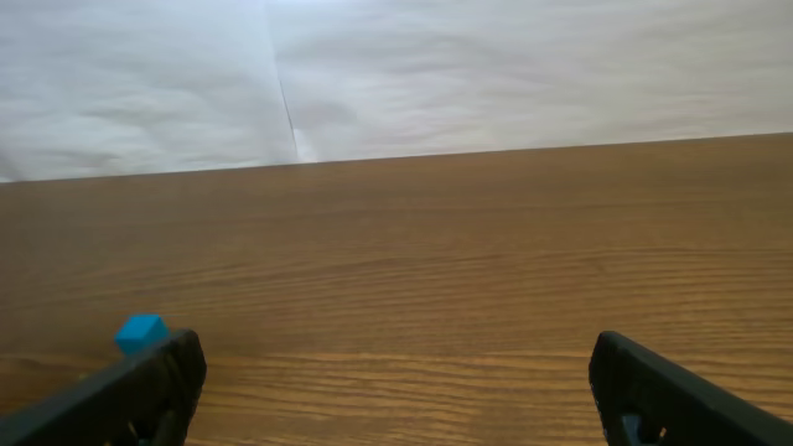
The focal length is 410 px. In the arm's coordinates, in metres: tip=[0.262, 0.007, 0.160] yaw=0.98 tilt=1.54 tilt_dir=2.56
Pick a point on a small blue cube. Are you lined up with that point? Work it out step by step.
Small blue cube: pixel (140, 333)
Spot straight below the gripper: below the image
Offset right in the image: about -0.228 m
Offset up in the image: about 0.166 m
Image right, in the arm's axes = (cos(yaw), sin(yaw)) = (cos(0.98), sin(0.98)) = (0.557, 0.830)
Image up, in the arm's axes = (-sin(yaw), cos(yaw)) = (-0.830, 0.557)
Move = offset right * image right + offset up * image up = -0.228 * (0.557, 0.830) + 0.166 * (-0.830, 0.557) = (-0.265, -0.097) m
Target = tip + move = (0.262, 0.007) + (-0.265, -0.097) = (-0.003, -0.090) m
Length of the move = sqrt((-0.265)^2 + (-0.097)^2) = 0.282 m
Lined up (within 0.02 m)? 0.282 >= 0.02, so no
